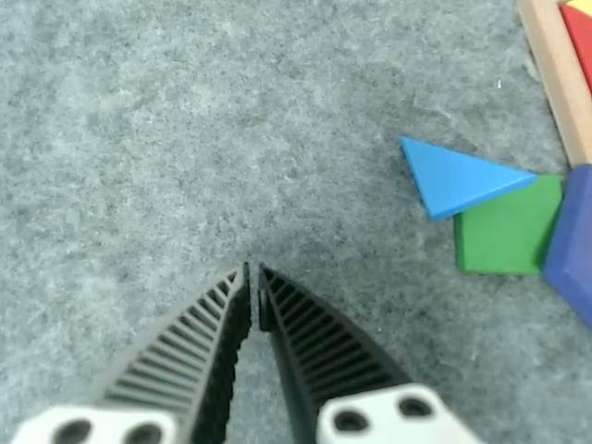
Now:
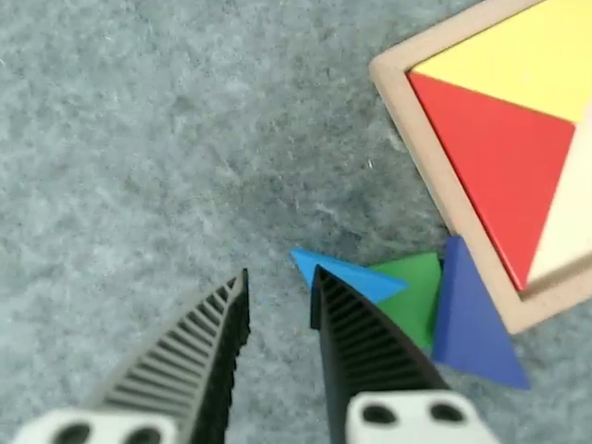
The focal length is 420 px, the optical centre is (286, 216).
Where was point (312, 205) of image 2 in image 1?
[430, 105]
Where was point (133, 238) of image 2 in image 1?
[235, 87]
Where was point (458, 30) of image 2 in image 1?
out of view
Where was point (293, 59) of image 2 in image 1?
out of view
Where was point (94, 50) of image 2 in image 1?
out of view
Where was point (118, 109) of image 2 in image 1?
out of view
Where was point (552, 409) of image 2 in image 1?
out of view
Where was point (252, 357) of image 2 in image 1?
[323, 242]
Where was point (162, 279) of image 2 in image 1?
[251, 134]
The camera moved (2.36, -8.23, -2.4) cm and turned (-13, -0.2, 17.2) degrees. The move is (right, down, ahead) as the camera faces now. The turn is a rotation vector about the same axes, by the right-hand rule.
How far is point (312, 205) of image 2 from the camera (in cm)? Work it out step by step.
Match in image 1: (430, 105)
Lens distortion: small
Without the rotation = (430, 105) rotated by (13, 0.2, -17.2) degrees = (388, -48)
Shift in y = -48 - 205 = -253 px
Pixels from centre = -48 - 216 = -264 px
Depth = (focal length · move down - pixels from centre · move ahead) / shift = (420 · (-8.23) - (-264) · (-2.4)) / (-253) = (-3456.6 - 633.6) / (-253) = -4090.2 / (-253) = 16.2 cm
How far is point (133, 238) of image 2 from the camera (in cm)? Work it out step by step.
Match in image 1: (235, 87)
Lens distortion: small
Without the rotation = (235, 87) rotated by (13, 0.2, -17.2) degrees = (177, -2)
Shift in y = -2 - 238 = -240 px
Pixels from centre = -2 - 216 = -218 px
Depth = (focal length · move down - pixels from centre · move ahead) / shift = (420 · (-8.23) - (-218) · (-2.4)) / (-240) = (-3456.6 - 523.2) / (-240) = -3979.8 / (-240) = 16.6 cm
